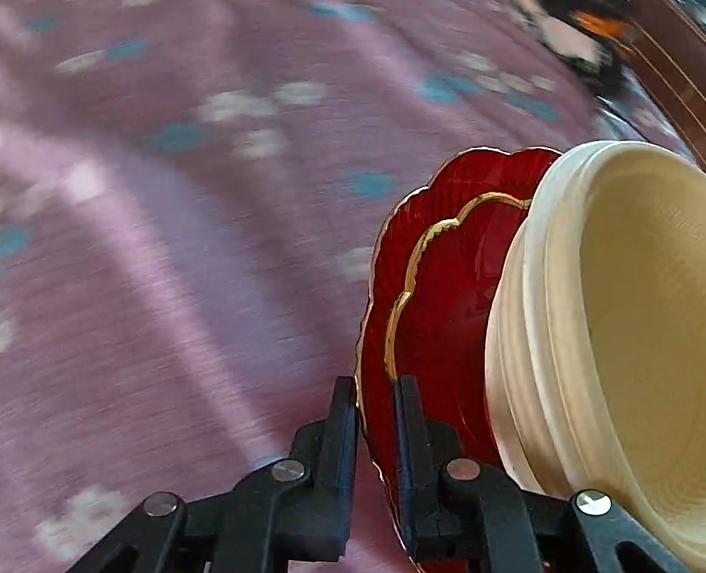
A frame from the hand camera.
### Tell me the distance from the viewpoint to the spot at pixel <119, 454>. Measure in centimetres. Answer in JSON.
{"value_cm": 13.2}

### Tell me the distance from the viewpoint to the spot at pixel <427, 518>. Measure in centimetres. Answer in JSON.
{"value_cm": 6.9}

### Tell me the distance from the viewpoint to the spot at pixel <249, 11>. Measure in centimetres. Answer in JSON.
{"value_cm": 25.3}

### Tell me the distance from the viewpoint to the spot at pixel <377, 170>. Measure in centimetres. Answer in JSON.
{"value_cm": 21.8}

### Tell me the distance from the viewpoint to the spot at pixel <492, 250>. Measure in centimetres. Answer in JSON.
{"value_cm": 15.0}

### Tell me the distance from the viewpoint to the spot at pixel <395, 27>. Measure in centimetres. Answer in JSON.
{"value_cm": 28.2}

